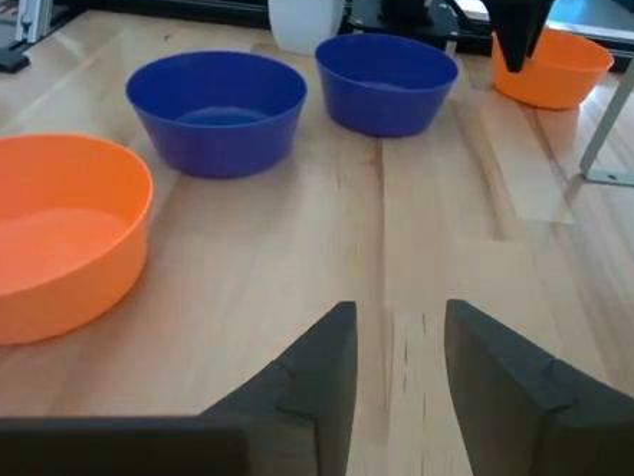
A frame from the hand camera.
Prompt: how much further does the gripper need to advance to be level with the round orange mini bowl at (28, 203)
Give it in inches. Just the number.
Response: 6.0

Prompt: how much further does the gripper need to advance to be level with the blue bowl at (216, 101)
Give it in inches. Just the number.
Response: 11.5

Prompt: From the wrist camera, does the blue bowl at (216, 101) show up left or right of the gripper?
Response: left

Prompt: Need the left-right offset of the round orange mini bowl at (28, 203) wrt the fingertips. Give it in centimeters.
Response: 19.7 left

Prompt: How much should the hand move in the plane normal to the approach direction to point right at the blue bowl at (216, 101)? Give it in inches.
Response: 5.0 left, 1.1 up

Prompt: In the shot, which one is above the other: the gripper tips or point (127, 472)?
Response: the gripper tips

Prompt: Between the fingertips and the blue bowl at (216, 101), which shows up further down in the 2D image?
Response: the fingertips

